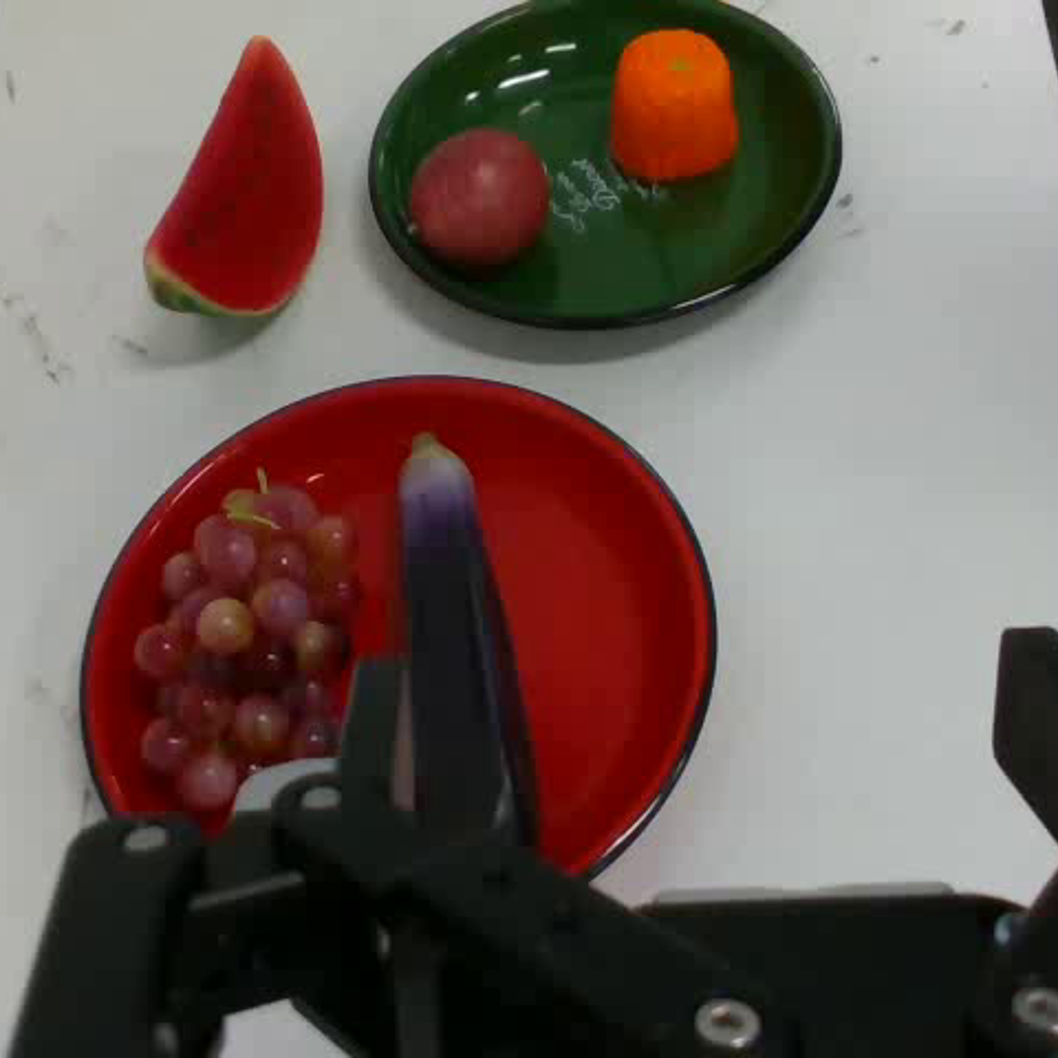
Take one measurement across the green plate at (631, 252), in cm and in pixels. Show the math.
Actual size ≈ 21.5 cm
Edge pixels: (371, 164), (838, 164)
Size in the image = 838 - 371 = 467 px
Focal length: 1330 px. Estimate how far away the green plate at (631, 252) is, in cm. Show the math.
Depth = focal length × actual size / size in the image = 1330 × 21.5 / 467 = 61.2 cm
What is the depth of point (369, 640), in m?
0.527
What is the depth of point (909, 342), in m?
0.577
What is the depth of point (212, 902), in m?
0.124
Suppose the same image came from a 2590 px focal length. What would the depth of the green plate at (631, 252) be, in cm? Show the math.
Depth = focal length × actual size / size in the image = 2590 × 21.5 / 467 = 119.2 cm
